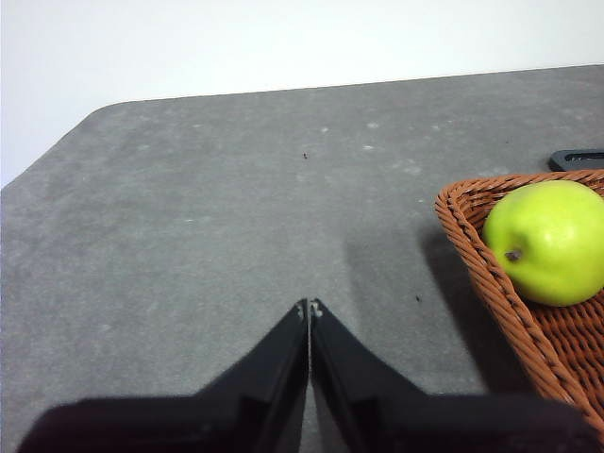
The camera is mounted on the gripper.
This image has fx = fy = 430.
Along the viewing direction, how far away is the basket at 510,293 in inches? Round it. 8
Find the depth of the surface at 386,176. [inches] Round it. 18
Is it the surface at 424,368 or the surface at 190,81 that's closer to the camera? surface at 424,368
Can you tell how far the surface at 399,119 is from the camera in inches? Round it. 23
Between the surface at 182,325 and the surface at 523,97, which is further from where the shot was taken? surface at 523,97
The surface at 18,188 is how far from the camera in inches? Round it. 19
